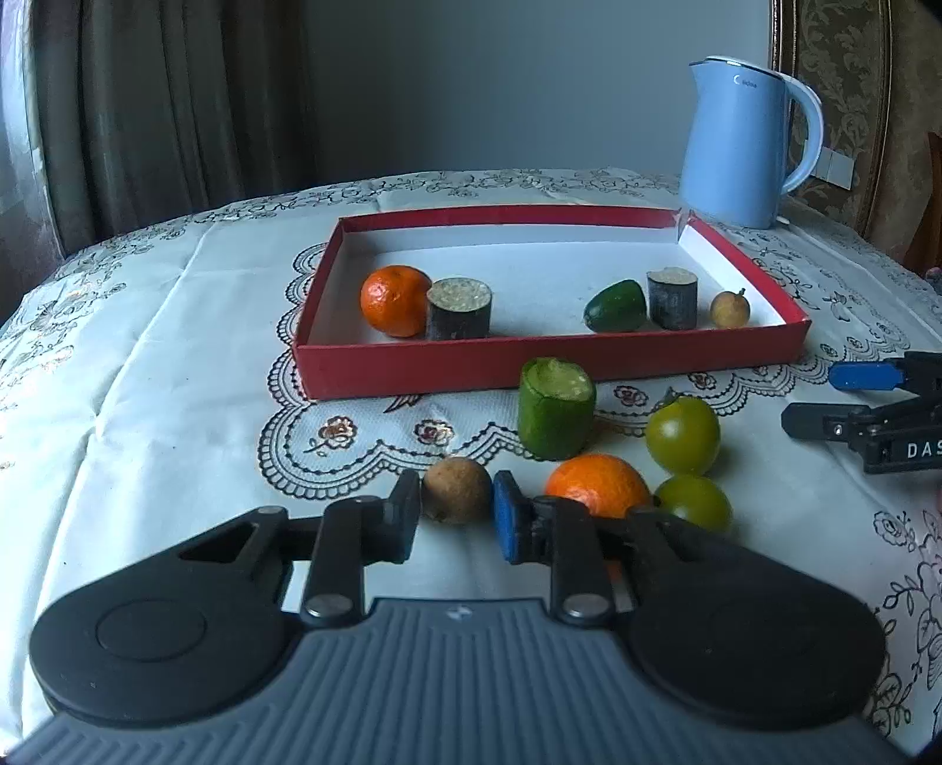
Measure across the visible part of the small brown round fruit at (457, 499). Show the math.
Actual size ≈ 2.5 cm
Edge pixels: (457, 456), (457, 525)
Apparent size = 525 - 456 = 69 px
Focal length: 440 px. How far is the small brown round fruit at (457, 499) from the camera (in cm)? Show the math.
Distance from the camera = focal length * actual size / apparent size = 440 * 2.5 / 69 = 15.9 cm
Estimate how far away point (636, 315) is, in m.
0.242
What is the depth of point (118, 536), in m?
0.140
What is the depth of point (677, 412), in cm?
16.5
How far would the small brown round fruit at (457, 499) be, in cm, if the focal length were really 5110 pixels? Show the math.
Distance from the camera = focal length * actual size / apparent size = 5110 * 2.5 / 69 = 185.1 cm
